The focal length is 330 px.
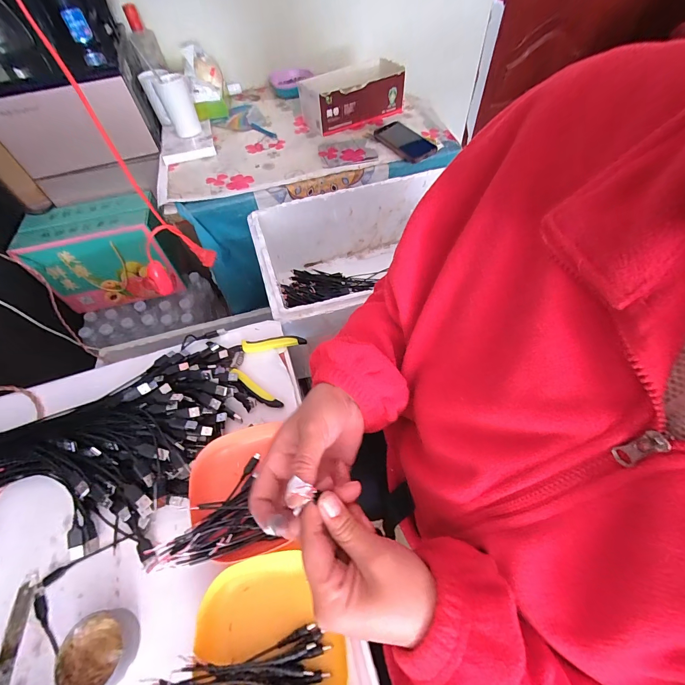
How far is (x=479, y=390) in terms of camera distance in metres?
0.238

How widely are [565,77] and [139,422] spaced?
1.697ft

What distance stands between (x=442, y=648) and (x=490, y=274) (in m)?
0.236

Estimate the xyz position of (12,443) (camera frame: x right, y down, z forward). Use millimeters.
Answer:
(-419, 128, 417)

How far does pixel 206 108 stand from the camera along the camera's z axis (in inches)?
35.61

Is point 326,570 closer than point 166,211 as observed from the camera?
Yes

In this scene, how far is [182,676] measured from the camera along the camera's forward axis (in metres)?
0.294

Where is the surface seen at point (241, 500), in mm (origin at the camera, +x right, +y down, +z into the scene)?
(-117, 182, 379)

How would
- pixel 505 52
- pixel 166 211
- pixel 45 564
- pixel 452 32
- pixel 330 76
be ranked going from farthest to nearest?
1. pixel 505 52
2. pixel 452 32
3. pixel 330 76
4. pixel 166 211
5. pixel 45 564

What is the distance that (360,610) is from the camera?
0.204 metres

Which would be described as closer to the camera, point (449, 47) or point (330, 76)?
point (330, 76)

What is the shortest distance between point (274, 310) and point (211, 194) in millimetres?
352

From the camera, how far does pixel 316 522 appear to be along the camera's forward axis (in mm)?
234

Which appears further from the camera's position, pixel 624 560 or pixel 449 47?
pixel 449 47

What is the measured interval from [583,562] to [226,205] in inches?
31.58

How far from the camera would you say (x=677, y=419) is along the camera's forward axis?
0.157m

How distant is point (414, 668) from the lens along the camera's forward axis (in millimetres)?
208

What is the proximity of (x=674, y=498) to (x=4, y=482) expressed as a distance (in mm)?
652

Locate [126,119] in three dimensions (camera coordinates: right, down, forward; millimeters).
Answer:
(-504, -522, 768)

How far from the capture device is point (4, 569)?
0.380 m

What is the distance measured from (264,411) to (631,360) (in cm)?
40.1

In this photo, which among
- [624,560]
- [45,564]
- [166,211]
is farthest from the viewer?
[166,211]

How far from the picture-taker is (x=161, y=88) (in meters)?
0.784
